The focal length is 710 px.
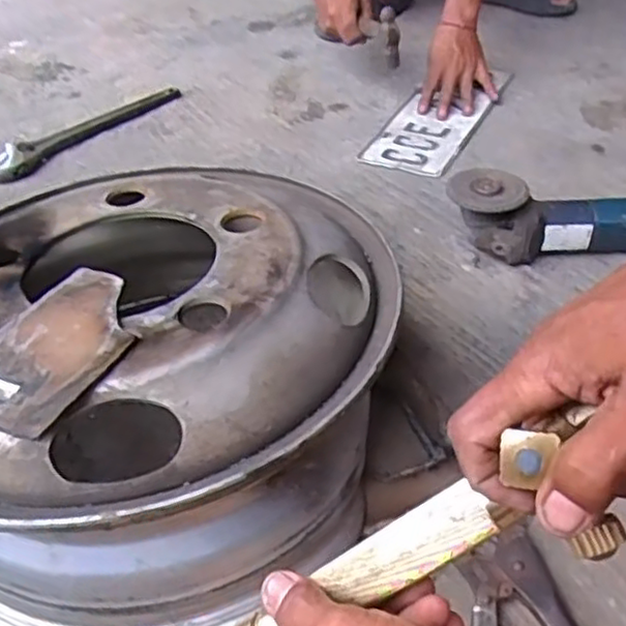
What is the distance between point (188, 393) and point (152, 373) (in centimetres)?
2.8

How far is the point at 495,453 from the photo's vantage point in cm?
28.9

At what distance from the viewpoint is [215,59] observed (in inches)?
58.31

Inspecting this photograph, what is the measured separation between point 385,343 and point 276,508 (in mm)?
144

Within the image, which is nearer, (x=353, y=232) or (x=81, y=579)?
(x=81, y=579)

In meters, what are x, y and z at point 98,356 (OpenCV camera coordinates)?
(-0.140, 0.028, 0.470)

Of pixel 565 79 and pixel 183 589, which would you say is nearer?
pixel 183 589

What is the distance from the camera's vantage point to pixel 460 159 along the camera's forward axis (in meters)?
1.092

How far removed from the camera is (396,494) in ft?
2.065

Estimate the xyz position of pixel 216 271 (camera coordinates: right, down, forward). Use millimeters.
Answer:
(-73, -32, 545)

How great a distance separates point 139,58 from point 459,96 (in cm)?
72.5

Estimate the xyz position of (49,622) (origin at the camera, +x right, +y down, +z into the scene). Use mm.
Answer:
(-192, 225, 529)

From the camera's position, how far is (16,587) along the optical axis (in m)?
0.519

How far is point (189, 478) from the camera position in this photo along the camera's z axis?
443 millimetres

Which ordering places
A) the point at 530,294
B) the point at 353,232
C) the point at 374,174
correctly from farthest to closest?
the point at 374,174
the point at 530,294
the point at 353,232

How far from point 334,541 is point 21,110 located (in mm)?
1118

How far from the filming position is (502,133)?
1.151m

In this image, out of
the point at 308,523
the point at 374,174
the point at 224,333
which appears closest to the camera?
the point at 224,333

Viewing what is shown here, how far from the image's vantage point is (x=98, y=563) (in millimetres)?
496

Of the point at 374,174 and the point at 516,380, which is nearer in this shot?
the point at 516,380

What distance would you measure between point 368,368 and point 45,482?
0.222m

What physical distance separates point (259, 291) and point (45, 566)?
0.790 feet

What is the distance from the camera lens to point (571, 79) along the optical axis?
1298 mm
